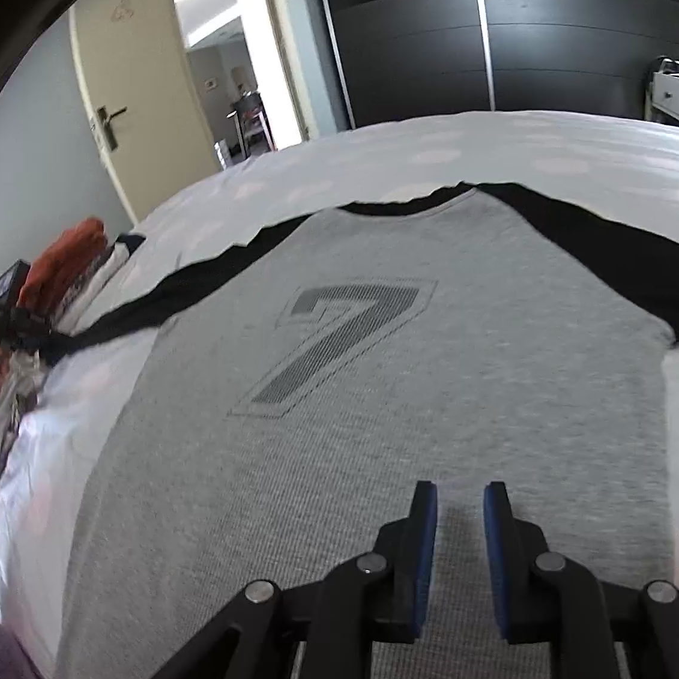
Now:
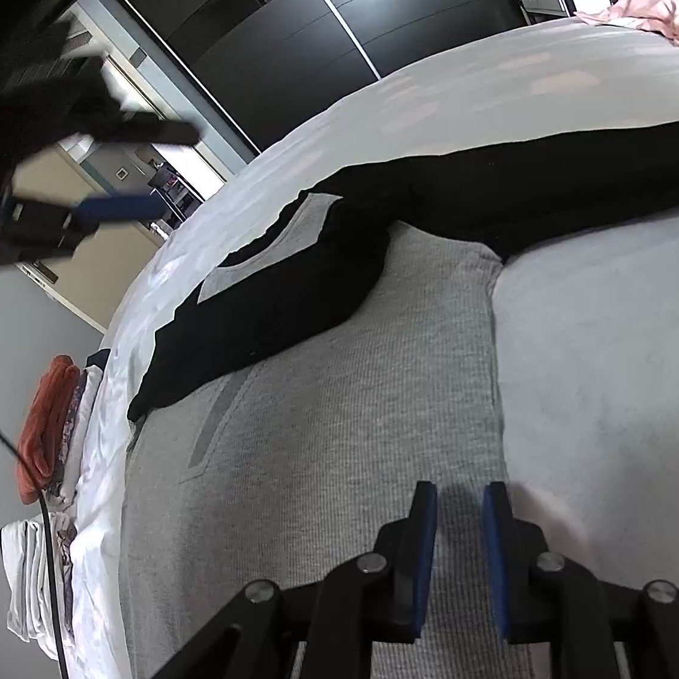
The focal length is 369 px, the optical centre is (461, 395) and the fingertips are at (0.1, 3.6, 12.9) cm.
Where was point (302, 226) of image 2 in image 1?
[456, 215]
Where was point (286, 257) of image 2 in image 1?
[428, 235]
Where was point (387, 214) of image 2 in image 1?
[565, 250]
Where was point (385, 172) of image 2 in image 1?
[557, 209]
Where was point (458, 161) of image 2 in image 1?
[626, 234]
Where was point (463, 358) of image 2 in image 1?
[648, 412]
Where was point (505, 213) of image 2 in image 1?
out of view
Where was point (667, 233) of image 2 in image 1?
out of view
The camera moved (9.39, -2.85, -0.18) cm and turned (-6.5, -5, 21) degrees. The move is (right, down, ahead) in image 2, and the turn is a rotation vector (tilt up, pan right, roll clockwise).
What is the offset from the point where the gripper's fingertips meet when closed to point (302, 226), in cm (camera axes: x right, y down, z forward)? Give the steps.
Match in image 1: (456, 215)
Lens distortion: too large to triangulate
Depth by eye: about 26.5 cm
Right of the camera: about -13.3 cm
Down from the camera: about -14.1 cm
Offset = (right, down, depth) - fingertips = (-13.3, -14.1, 26.5) - (0.1, 3.6, 12.9) = (-13.4, -17.7, 13.6) cm
Between the fingers? no
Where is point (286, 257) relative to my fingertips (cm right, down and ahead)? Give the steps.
Match in image 1: (428, 235)
Lens distortion: too large to triangulate
Depth by eye: about 25.1 cm
Right of the camera: about -13.7 cm
Down from the camera: about -10.7 cm
Offset = (right, down, depth) - fingertips = (-13.7, -10.7, 25.1) - (0.1, 3.6, 12.9) = (-13.8, -14.3, 12.2) cm
Between the fingers? no
